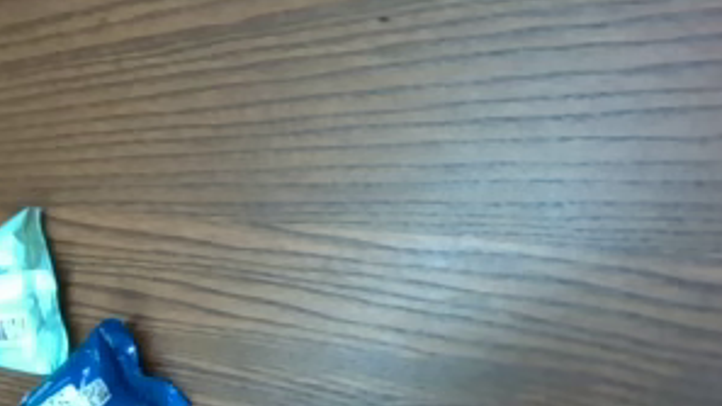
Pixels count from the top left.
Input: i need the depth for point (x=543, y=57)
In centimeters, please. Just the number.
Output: 36.3
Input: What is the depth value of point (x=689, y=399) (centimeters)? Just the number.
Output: 34.1
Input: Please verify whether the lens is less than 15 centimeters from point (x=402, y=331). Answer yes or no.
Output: no
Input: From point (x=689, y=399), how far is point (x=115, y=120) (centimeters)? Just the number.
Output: 28.8
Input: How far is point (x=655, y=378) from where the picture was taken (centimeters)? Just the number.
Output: 34.4
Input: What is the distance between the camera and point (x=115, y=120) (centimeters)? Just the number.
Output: 39.7
